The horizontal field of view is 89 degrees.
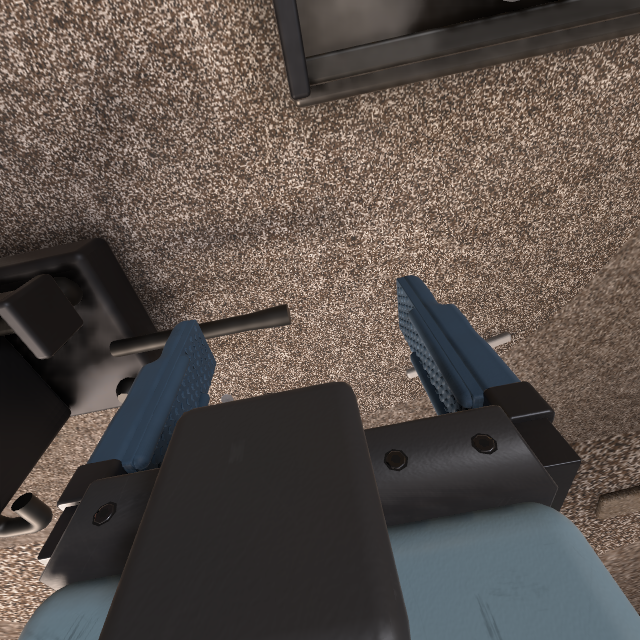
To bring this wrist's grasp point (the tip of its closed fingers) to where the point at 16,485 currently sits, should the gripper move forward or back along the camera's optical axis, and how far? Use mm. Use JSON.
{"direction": "forward", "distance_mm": 127}

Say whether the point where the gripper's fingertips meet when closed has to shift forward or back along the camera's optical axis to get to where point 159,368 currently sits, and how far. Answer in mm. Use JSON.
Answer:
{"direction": "back", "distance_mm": 36}

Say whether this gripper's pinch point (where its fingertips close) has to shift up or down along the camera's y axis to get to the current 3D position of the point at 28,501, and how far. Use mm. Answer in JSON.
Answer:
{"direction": "down", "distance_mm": 156}

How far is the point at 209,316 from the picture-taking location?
1.213 feet

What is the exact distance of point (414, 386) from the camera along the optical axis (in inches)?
18.07

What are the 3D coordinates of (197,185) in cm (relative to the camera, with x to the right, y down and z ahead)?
(-11.2, -12.3, 29.5)

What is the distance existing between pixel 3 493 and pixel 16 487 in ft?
0.038

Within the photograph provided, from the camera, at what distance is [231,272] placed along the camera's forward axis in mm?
343

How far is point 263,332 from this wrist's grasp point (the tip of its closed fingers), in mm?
237

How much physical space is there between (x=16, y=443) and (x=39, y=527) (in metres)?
0.079

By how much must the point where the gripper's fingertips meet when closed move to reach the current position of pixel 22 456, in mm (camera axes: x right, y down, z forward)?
(-262, 123, 137)

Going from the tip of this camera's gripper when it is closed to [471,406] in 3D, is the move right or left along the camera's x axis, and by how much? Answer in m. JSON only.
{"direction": "right", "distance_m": 0.050}

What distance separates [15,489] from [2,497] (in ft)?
0.039

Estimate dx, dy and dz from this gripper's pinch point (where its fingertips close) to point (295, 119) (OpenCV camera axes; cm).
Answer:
(-1.2, -17.1, 11.5)

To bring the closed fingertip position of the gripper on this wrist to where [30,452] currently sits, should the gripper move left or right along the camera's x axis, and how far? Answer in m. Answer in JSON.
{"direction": "left", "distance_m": 0.262}

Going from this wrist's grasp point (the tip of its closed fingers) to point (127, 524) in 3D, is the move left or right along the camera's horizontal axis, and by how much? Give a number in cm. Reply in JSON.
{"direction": "left", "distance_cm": 2.9}

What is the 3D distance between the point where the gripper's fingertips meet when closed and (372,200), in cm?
20.5

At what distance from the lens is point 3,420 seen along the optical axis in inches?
11.21

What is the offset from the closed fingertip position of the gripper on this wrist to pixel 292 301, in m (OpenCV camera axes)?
(-0.022, -0.022, 0.210)

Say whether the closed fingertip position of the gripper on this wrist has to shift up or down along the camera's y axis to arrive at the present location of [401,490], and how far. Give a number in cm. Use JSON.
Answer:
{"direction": "down", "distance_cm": 3.0}
